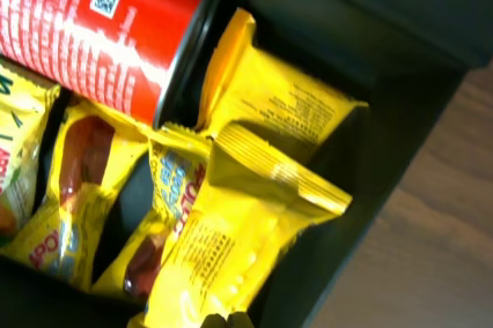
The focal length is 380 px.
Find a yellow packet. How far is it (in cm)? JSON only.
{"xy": [259, 94], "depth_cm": 17.3}
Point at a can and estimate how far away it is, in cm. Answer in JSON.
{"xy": [115, 45], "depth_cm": 12.9}
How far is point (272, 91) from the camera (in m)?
0.17
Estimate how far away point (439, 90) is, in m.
0.13
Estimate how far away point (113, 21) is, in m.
0.13
